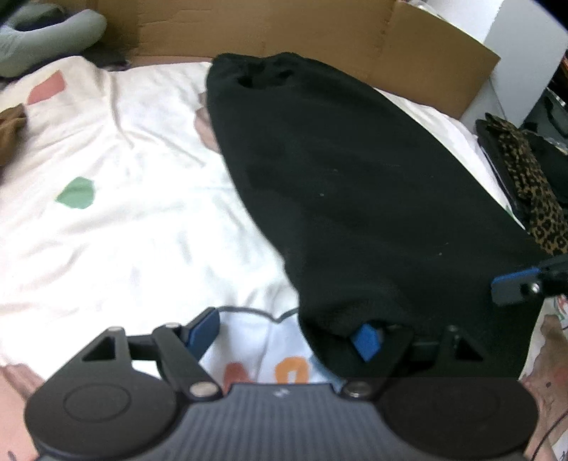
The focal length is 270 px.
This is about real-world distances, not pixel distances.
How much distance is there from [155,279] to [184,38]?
536mm

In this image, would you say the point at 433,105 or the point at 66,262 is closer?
the point at 66,262

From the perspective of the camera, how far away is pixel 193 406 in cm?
5.3

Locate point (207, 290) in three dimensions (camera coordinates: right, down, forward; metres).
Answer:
(-0.057, 0.029, 0.181)

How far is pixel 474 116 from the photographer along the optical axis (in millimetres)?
440

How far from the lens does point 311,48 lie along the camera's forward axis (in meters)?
0.43

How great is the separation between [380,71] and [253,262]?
503mm

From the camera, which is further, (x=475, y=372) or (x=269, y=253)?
(x=269, y=253)

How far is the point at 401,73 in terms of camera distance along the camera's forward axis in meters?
0.41

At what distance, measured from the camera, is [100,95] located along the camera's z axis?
27.6cm

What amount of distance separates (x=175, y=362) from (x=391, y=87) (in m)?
0.61

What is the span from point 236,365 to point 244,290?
54 mm

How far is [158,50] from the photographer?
39.6 cm

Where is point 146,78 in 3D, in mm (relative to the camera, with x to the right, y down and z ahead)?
(-225, -277, 307)

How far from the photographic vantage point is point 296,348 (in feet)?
0.56

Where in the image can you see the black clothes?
[355, 198]

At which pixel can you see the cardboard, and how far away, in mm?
[284,28], 396 mm

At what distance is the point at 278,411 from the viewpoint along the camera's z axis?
5.2 cm

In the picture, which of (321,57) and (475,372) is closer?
(475,372)
